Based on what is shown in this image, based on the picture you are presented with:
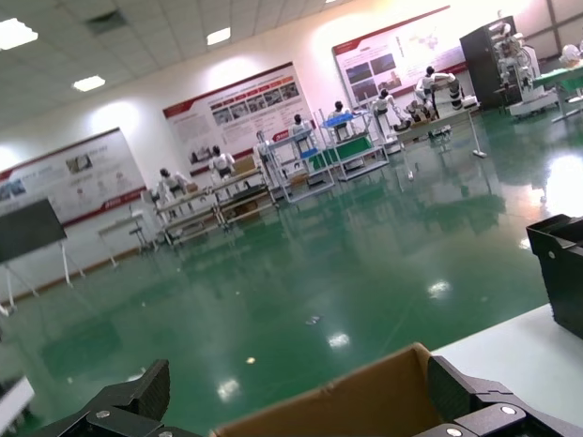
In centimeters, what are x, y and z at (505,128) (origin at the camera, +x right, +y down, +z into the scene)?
(316.6, -132.7, 543.9)

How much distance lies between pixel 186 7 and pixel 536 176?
15.509 ft

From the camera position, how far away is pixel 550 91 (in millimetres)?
5096

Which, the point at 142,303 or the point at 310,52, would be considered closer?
the point at 142,303

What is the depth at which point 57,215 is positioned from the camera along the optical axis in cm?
636.5

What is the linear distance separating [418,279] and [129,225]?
566.6cm

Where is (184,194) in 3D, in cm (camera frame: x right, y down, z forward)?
(-186.9, -41.8, 639.6)

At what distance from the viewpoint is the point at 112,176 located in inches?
255.93

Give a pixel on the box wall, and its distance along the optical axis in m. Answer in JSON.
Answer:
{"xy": [363, 407], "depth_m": 0.396}

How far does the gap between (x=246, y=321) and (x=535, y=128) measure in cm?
458.0

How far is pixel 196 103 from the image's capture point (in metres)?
6.930

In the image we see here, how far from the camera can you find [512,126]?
5.453m

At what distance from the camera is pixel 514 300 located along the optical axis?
1838mm

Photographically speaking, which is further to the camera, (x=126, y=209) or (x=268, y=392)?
(x=126, y=209)

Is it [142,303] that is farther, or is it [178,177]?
[178,177]

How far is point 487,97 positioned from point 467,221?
4.527 m

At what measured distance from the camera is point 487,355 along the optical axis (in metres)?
0.555

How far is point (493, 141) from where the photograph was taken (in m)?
5.055
